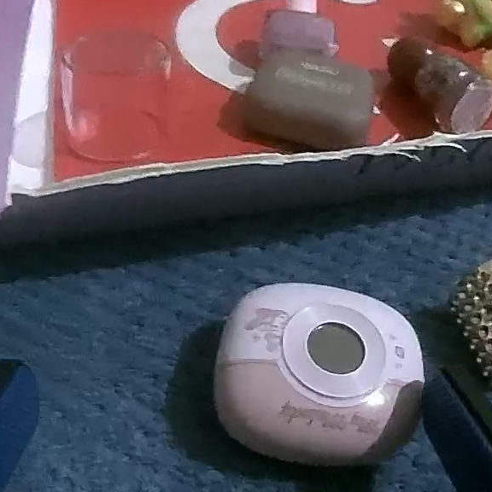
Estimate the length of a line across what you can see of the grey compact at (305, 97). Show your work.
Real size ≈ 4.6 cm
Edges: (252, 82), (371, 117)
Size in pixels = √((371 - 252)² + (117 - 82)²) = 124 px
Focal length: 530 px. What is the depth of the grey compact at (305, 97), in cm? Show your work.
Depth = focal length × real size / size in pixels = 530 × 4.6 / 124 = 19.7 cm
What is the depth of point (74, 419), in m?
0.12
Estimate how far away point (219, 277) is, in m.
0.16
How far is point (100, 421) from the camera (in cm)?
12.4
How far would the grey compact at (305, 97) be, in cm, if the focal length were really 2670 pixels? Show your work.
Depth = focal length × real size / size in pixels = 2670 × 4.6 / 124 = 99.0 cm
